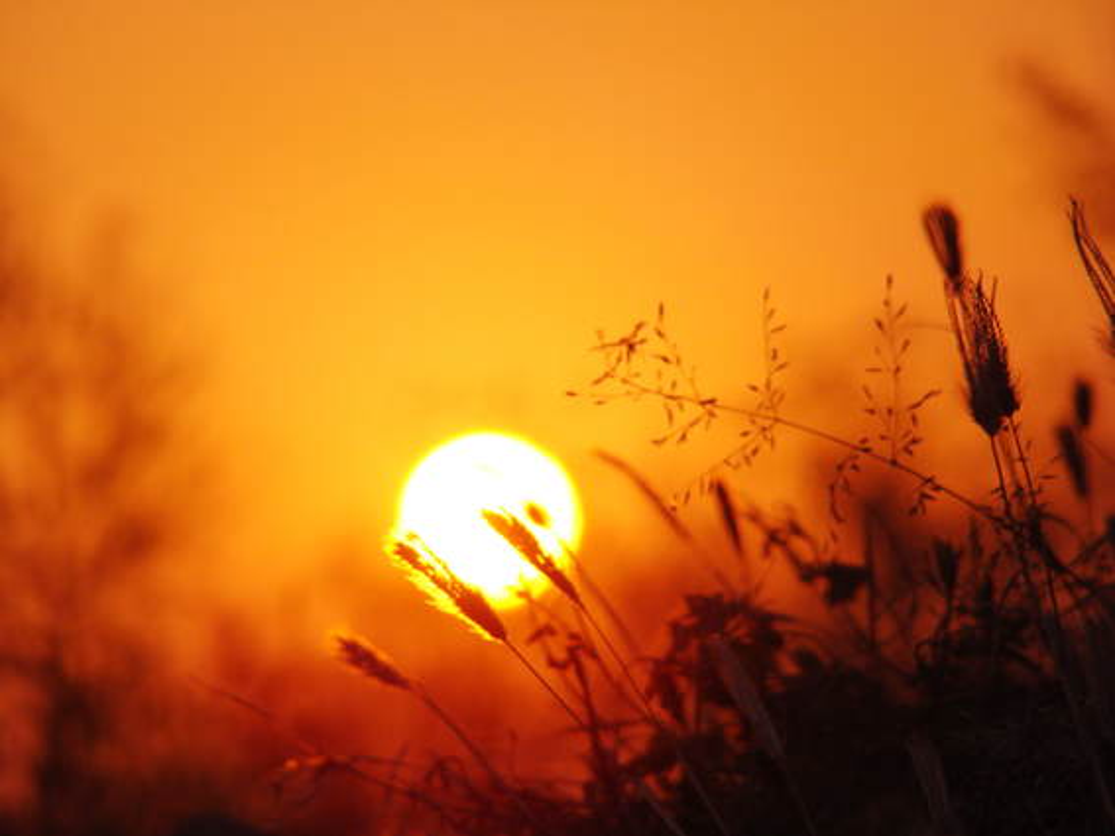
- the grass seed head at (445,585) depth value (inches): 19
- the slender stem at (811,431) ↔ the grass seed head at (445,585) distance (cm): 15
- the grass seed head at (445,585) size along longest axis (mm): 49
